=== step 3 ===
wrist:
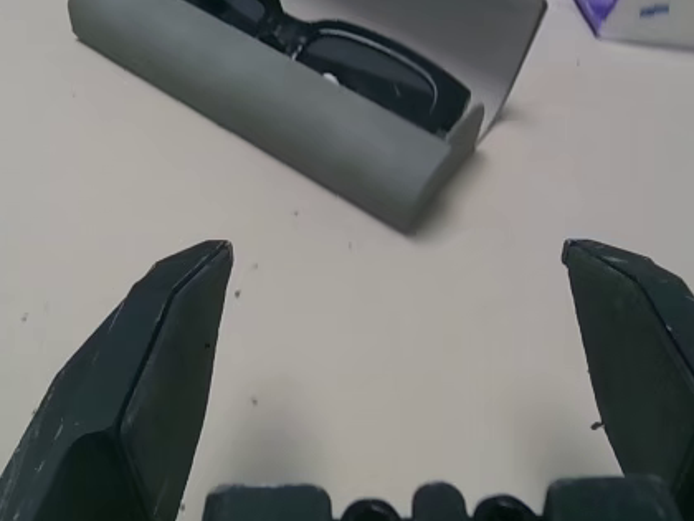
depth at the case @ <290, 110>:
21.4 centimeters
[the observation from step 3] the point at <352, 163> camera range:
21.1 centimeters
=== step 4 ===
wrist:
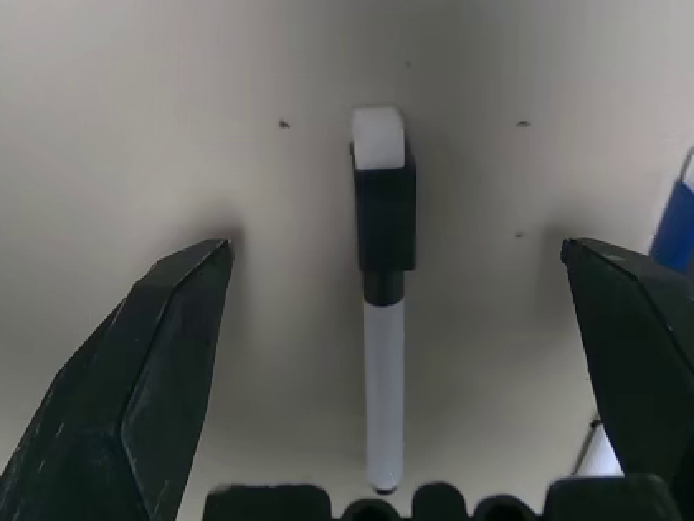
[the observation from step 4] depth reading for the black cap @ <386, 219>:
12.3 centimeters
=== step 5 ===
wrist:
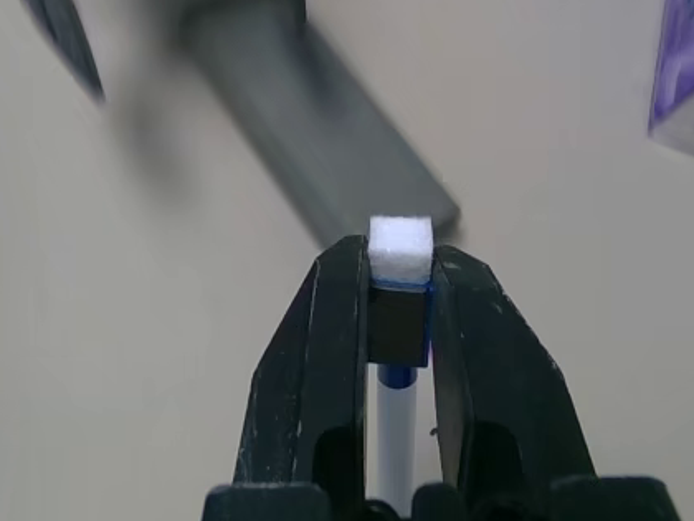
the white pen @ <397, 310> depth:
11.8 centimeters
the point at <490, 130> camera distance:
32.4 centimeters
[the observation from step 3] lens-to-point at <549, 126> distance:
26.6 centimeters
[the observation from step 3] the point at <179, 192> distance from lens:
20.2 centimeters
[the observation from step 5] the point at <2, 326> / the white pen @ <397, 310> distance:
20.1 centimeters
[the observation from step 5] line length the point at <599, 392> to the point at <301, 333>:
22.3 centimeters
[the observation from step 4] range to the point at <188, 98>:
11.4 centimeters
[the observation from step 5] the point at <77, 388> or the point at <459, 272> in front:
The point at <459, 272>
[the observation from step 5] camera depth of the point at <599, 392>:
28.3 centimeters
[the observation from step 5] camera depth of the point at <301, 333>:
9.7 centimeters
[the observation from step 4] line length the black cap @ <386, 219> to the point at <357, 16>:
3.7 centimeters
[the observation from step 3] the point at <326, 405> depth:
16.8 centimeters
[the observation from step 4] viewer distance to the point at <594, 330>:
11.4 centimeters
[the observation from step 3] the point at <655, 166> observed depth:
26.3 centimeters
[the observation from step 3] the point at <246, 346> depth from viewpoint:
17.4 centimeters
